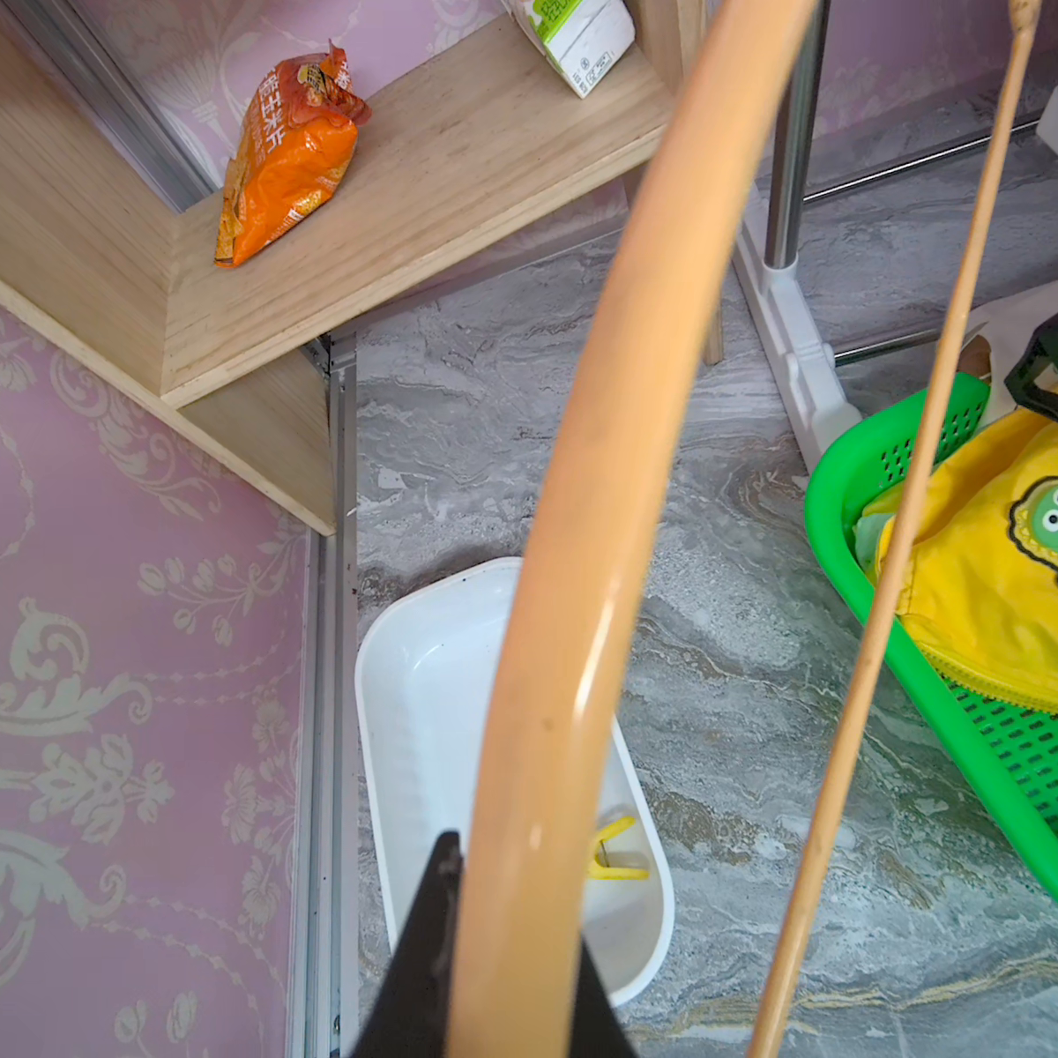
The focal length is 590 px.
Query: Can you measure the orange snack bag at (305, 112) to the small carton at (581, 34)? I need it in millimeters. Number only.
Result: 175
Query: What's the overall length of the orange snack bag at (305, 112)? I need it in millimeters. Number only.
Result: 163
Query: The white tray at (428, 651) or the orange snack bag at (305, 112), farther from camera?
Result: white tray
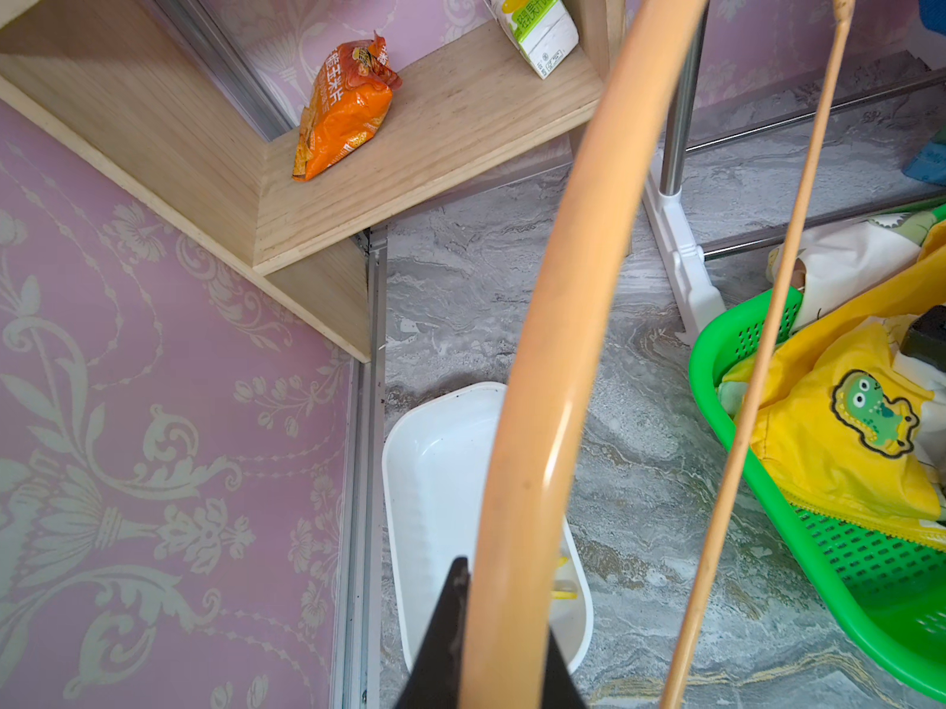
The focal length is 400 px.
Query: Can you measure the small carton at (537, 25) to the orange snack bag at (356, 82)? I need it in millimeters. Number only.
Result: 171
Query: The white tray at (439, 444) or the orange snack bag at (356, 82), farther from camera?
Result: white tray
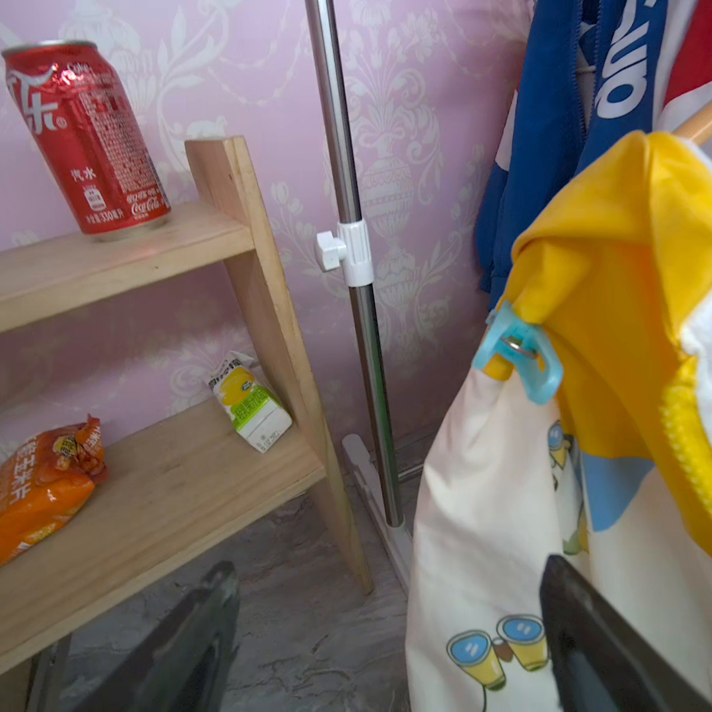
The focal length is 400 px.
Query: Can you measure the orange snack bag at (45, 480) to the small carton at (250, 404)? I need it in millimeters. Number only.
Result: 175
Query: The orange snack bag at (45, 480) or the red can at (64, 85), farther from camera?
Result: orange snack bag
